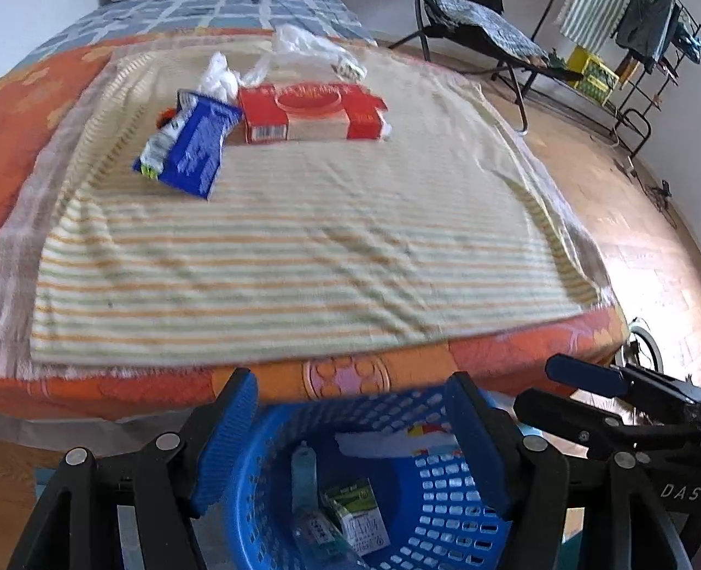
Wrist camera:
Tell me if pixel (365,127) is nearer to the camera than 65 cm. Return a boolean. true
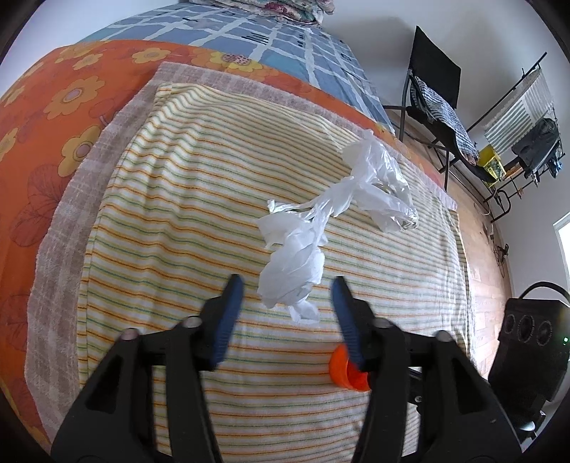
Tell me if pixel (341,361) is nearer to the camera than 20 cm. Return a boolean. true
